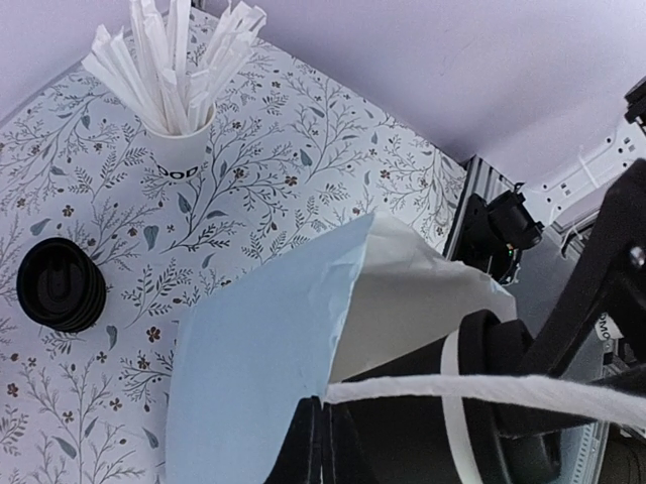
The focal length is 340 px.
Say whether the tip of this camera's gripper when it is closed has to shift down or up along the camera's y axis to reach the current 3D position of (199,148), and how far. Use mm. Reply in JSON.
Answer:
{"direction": "up", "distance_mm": 157}

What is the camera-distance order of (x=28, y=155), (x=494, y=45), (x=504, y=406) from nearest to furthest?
(x=504, y=406)
(x=28, y=155)
(x=494, y=45)

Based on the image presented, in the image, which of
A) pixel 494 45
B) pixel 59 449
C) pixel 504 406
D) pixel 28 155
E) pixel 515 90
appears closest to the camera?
pixel 504 406

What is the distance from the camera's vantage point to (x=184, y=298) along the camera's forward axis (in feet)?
1.228

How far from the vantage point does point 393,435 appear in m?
0.111

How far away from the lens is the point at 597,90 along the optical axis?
43.2 centimetres

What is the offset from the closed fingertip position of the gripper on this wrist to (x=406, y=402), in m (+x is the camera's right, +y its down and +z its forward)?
(0.031, 0.008, 0.019)

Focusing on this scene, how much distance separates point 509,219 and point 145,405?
516 millimetres

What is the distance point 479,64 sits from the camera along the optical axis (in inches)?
20.34

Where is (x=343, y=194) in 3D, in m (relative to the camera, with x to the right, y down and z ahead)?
(0.035, -0.064, 0.508)

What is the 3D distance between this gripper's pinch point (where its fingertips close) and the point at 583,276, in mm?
86

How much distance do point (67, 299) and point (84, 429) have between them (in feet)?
0.477

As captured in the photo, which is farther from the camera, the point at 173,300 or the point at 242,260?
the point at 242,260

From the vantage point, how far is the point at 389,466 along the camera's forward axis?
109mm

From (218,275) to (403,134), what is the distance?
1.389 ft

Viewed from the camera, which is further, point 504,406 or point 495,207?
point 495,207

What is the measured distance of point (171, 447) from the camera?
26.7 cm

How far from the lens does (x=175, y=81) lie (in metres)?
0.310

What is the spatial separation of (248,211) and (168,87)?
0.640 feet

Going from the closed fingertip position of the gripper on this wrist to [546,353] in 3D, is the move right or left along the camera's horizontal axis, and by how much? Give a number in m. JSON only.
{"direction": "right", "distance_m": 0.066}

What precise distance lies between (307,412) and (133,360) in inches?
13.00

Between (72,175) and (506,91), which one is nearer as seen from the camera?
(72,175)

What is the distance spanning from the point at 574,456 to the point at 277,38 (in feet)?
3.416

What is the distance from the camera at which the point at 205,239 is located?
412mm

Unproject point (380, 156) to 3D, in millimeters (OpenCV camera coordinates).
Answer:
(102, -136, 567)

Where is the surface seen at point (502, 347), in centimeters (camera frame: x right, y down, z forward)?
(6.3, 3.8, 10.4)

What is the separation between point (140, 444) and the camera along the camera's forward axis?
28.9cm
